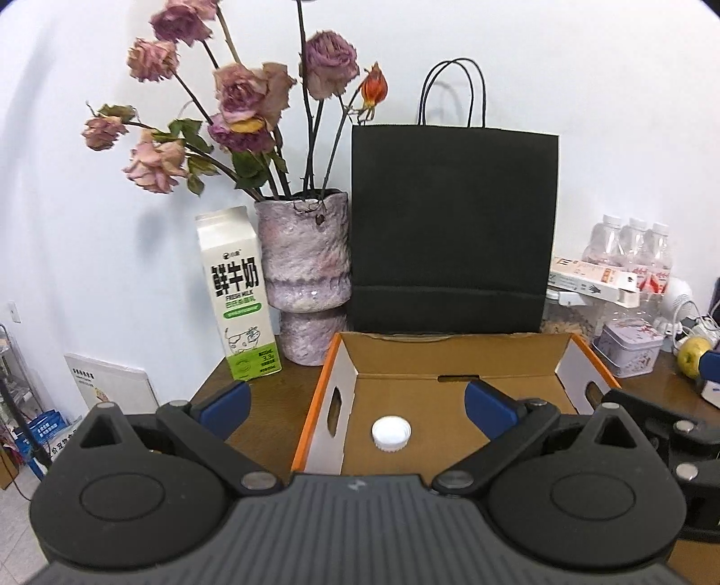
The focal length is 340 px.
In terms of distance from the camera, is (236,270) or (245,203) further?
(245,203)

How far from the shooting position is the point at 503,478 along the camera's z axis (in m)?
0.057

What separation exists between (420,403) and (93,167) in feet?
2.601

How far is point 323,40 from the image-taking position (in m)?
0.255

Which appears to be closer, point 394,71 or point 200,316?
point 394,71

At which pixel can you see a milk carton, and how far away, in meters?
(236,293), 0.407 meters

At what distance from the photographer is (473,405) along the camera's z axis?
13.1 cm

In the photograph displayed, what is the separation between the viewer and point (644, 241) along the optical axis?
423 millimetres

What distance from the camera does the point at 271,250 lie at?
1.363 feet

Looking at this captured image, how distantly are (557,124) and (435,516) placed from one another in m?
0.553

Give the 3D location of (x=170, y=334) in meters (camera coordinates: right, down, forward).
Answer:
(-0.415, 0.075, 0.660)

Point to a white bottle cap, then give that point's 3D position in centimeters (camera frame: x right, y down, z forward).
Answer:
(390, 432), at (3.4, 14.0, 33.6)

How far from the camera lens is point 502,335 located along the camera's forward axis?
410 millimetres

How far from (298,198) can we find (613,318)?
0.521 m

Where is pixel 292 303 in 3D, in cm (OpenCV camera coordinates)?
(-8.5, 0.4, 43.1)

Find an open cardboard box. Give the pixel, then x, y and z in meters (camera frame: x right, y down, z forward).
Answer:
[454,357], at (0.128, 0.077, 0.430)

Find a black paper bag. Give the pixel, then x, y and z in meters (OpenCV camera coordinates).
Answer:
(452, 225), at (0.112, -0.089, 0.385)

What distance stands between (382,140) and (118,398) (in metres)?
0.986

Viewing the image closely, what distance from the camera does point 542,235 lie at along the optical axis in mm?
358

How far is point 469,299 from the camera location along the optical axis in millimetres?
412

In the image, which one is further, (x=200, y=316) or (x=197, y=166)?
(x=200, y=316)
